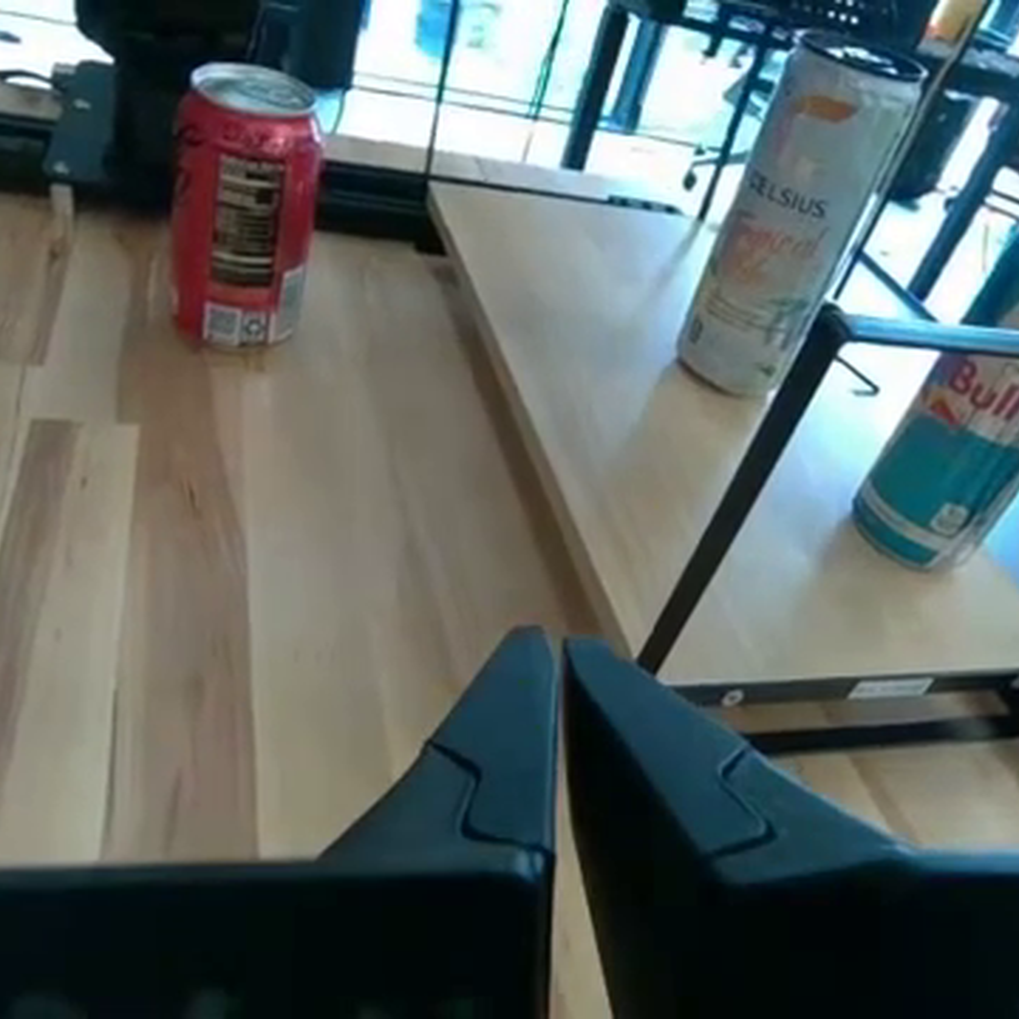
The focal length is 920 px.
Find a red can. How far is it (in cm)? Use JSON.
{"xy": [250, 131], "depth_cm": 38.7}
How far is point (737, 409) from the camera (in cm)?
44.9
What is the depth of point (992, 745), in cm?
37.3
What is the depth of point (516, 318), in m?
0.468
